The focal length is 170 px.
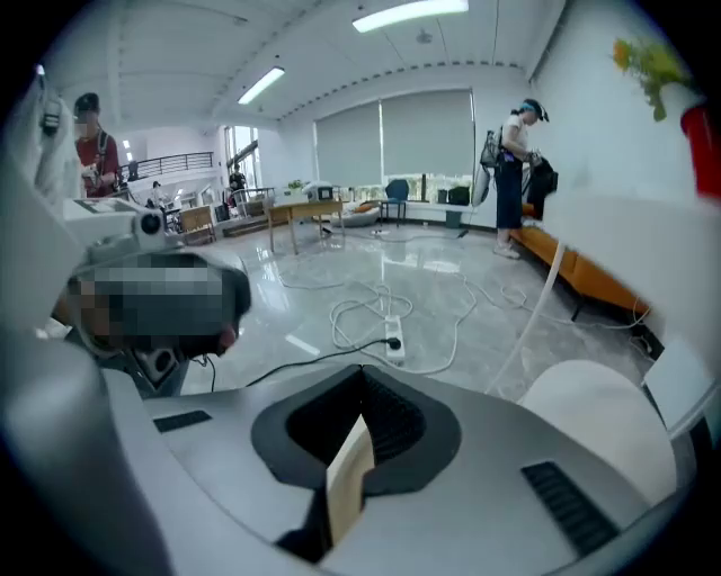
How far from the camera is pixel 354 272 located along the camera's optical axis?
1.10 m

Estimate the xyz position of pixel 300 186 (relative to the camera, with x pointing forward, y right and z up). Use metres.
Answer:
(1.554, -0.634, 0.977)

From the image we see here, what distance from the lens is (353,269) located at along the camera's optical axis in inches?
45.41

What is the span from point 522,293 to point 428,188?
2.81m

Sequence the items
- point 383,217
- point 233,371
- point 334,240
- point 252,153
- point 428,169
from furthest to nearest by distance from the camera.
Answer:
1. point 252,153
2. point 383,217
3. point 428,169
4. point 334,240
5. point 233,371

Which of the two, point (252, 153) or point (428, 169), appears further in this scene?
point (252, 153)

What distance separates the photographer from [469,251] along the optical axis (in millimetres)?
1465

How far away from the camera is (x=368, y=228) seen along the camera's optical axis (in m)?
2.67

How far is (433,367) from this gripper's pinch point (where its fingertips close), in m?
0.46

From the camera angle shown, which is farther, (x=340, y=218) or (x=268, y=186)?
(x=268, y=186)

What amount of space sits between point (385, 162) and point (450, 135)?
132.0 centimetres

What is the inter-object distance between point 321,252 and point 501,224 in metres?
1.73

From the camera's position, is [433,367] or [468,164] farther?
[468,164]

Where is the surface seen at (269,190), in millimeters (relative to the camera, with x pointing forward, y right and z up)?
(4470, -2818, 2781)

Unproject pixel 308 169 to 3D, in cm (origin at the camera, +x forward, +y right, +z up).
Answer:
(375.3, -137.2, 284.5)

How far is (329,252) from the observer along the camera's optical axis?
154.6 cm

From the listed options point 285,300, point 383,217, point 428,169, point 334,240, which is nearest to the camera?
point 285,300

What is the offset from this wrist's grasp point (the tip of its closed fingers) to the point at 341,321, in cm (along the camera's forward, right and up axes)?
(56.4, -7.6, -10.4)

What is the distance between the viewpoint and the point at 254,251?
5.877ft

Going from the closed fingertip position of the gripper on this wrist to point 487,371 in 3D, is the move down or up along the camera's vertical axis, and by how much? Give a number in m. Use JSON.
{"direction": "down", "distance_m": 0.217}

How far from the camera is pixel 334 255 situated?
1.44 meters

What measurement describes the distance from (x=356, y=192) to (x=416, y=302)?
3585 mm

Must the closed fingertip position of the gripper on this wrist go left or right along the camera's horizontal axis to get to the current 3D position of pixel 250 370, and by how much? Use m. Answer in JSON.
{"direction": "left", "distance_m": 0.344}

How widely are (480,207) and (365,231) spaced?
202.3 centimetres

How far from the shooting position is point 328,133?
3.23m

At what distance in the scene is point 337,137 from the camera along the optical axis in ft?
10.51

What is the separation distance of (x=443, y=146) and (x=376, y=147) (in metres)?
1.31
